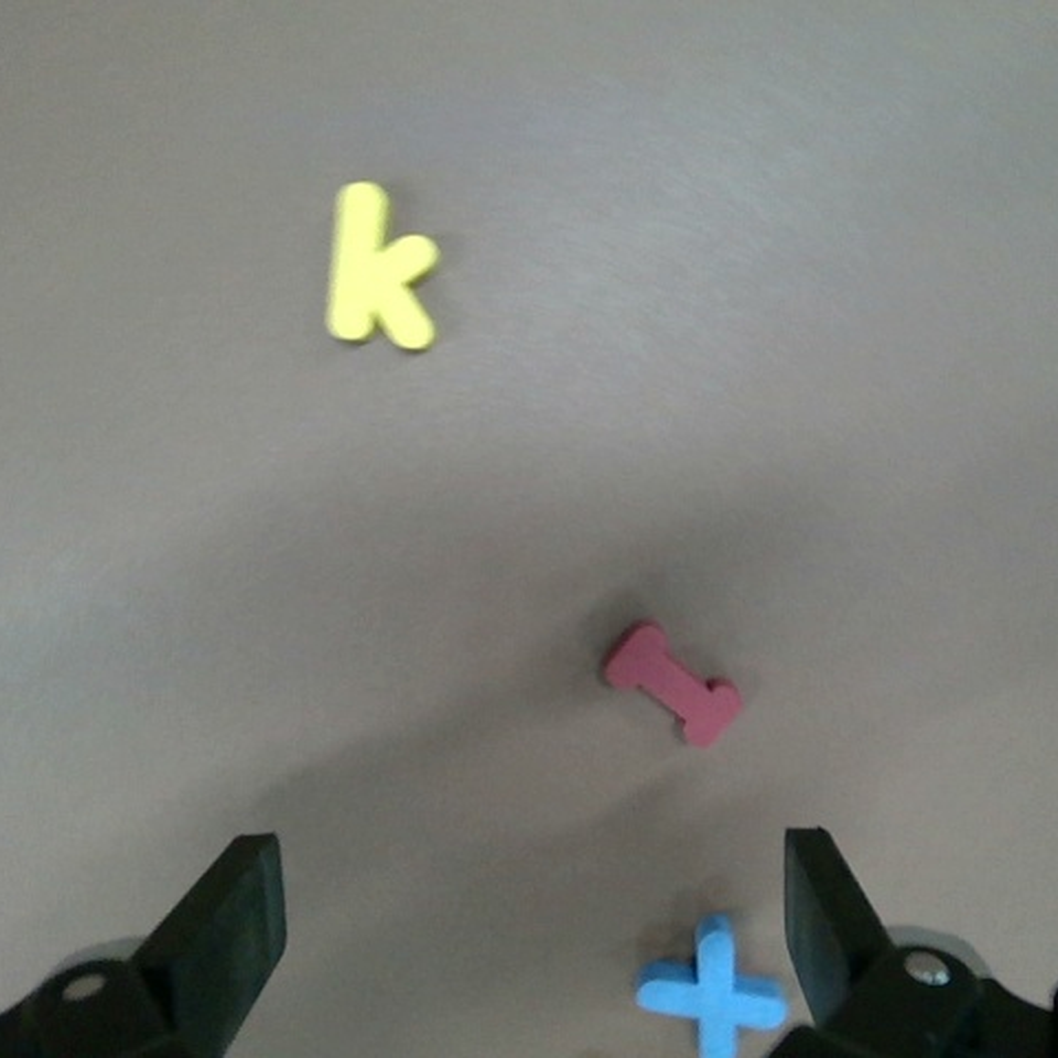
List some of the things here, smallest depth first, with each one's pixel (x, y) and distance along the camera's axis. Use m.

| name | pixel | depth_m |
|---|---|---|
| yellow letter k | [371, 278] | 0.186 |
| pink bone-shaped piece | [642, 657] | 0.200 |
| blue plus sign | [710, 992] | 0.212 |

